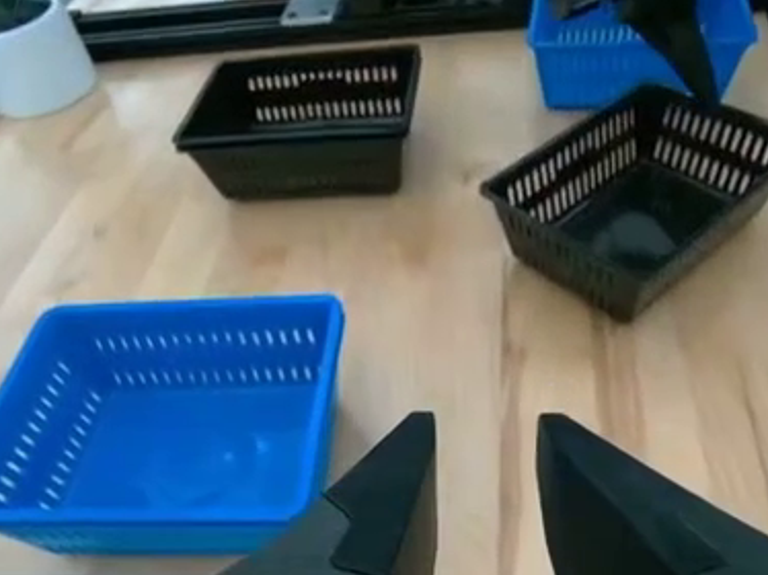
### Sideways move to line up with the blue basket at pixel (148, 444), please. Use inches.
6.0 inches left

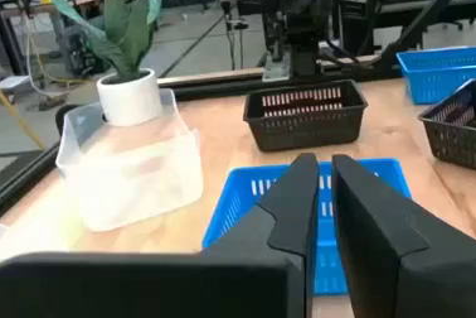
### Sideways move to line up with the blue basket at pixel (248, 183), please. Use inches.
1.7 inches left

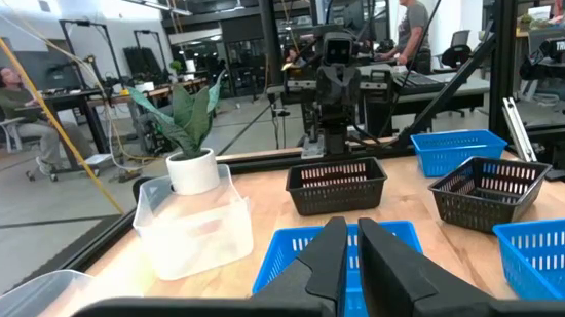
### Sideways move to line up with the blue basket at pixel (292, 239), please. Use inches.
1.6 inches left

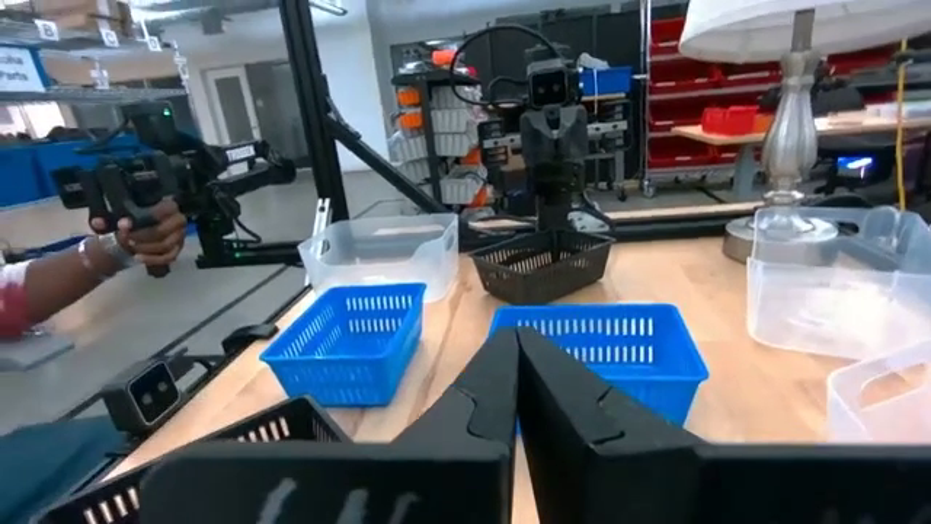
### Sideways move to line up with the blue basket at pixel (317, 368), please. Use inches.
5.1 inches left

